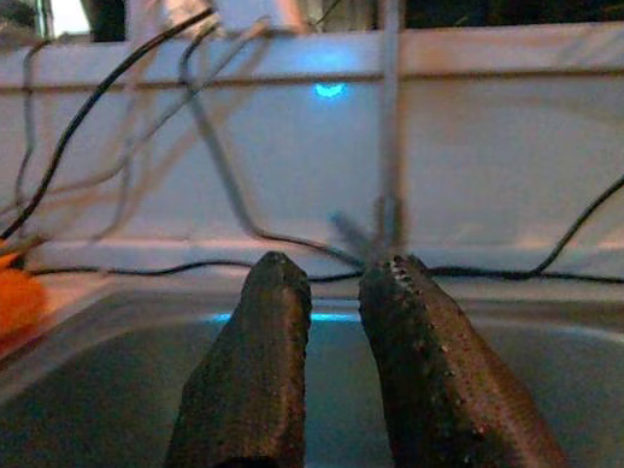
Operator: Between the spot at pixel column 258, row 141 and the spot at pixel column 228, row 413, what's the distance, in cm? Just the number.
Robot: 41.7
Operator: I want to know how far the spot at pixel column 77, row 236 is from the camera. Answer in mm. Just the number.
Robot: 521
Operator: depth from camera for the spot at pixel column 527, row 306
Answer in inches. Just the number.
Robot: 16.0
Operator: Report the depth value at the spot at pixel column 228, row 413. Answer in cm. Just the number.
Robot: 6.1
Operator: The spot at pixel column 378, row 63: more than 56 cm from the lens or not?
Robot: No
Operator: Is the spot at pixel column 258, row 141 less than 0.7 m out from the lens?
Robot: Yes
